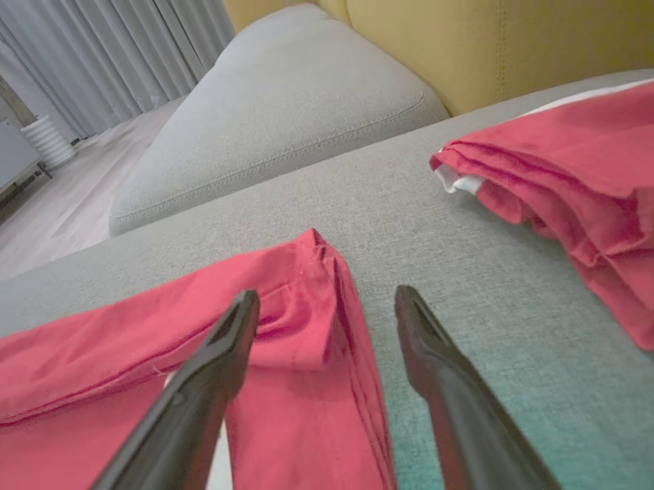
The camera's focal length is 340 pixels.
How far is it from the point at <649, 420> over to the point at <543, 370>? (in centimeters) 3.0
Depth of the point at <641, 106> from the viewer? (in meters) 0.149
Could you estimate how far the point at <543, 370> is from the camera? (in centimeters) 11.3
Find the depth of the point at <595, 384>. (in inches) 4.1
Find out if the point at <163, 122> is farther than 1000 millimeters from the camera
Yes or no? yes
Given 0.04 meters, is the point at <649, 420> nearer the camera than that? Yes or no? no
